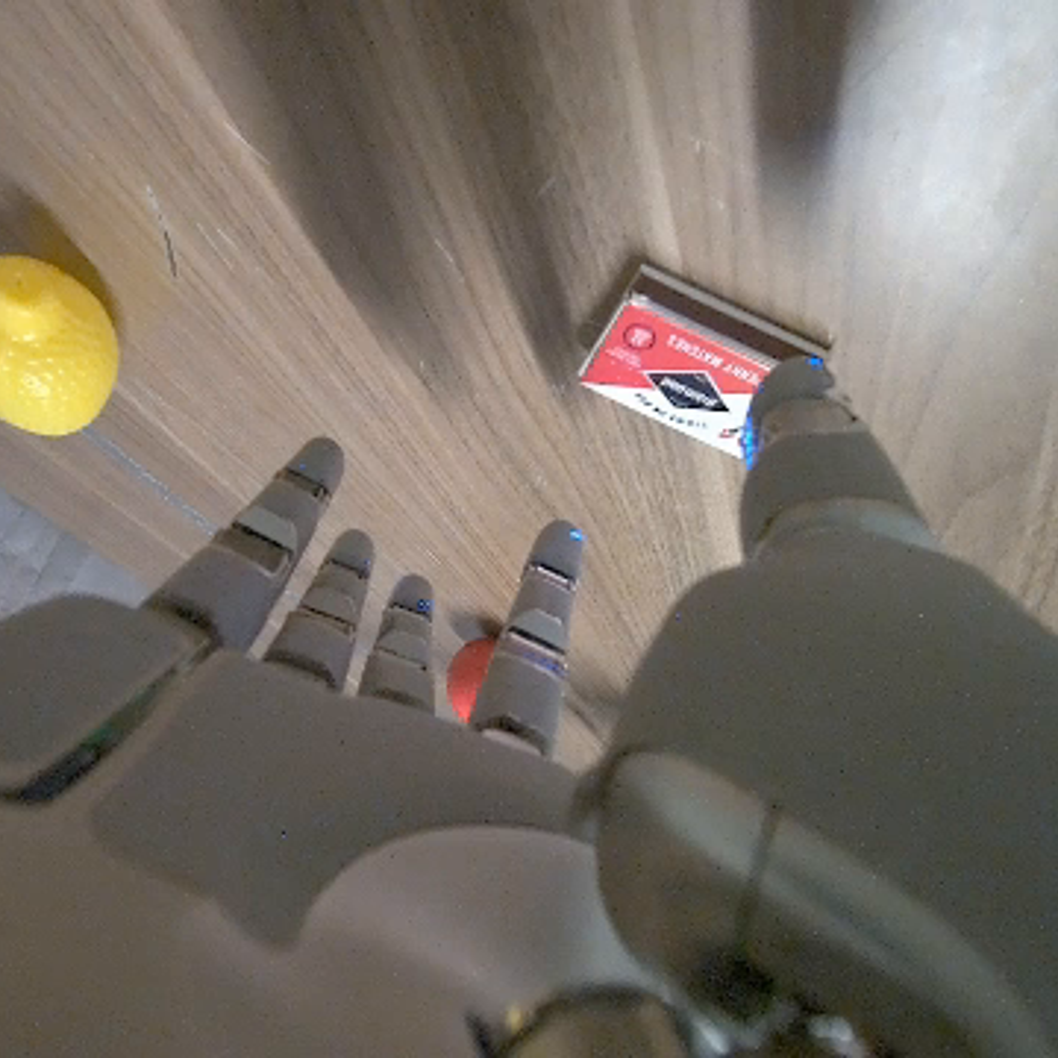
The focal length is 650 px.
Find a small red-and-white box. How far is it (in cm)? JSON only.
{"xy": [686, 351], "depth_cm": 17.0}
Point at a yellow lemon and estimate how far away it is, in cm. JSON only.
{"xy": [27, 333], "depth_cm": 23.4}
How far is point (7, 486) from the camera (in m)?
0.578
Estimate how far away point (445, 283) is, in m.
0.197
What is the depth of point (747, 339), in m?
0.165
